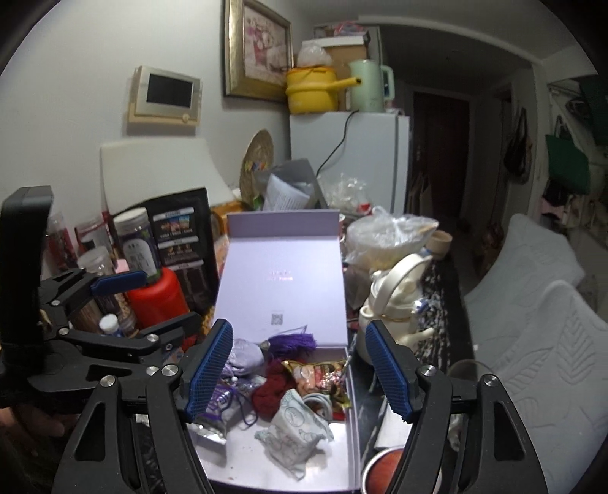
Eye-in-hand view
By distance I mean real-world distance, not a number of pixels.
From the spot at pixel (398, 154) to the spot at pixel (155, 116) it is 83.8 centimeters.
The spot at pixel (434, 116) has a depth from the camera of 254.4 centimeters.
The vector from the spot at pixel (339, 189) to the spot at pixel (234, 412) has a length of 63.0 centimeters.
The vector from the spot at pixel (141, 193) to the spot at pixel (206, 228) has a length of 22.1 centimeters.
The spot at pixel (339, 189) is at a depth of 68.0 centimeters.
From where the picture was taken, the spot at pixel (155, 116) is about 41.4 centimeters away.
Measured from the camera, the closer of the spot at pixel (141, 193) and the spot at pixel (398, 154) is the spot at pixel (141, 193).
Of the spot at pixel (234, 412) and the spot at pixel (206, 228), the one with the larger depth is the spot at pixel (206, 228).
